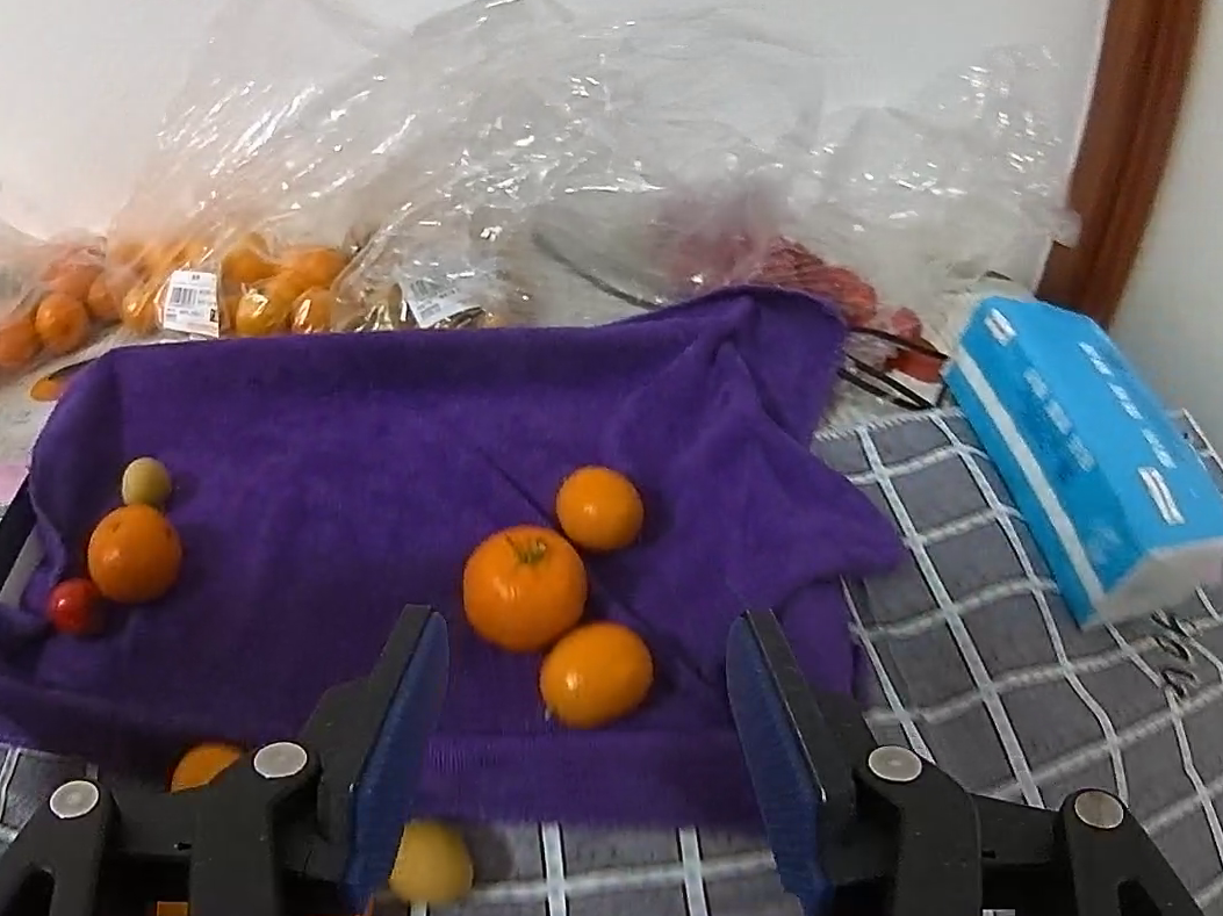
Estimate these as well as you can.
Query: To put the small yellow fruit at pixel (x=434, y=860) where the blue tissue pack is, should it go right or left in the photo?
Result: Right.
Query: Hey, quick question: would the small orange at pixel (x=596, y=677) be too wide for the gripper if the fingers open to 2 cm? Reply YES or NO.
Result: YES.
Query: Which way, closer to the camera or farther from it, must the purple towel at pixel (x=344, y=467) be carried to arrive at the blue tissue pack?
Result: Closer.
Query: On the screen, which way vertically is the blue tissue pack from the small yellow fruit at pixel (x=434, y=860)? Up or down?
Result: Up.
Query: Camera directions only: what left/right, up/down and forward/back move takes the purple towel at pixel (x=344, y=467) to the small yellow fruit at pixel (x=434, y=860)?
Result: 7 cm right / 11 cm down / 13 cm back.
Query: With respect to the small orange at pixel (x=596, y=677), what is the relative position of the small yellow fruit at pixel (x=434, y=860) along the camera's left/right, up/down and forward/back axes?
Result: 5 cm left / 5 cm down / 3 cm back.
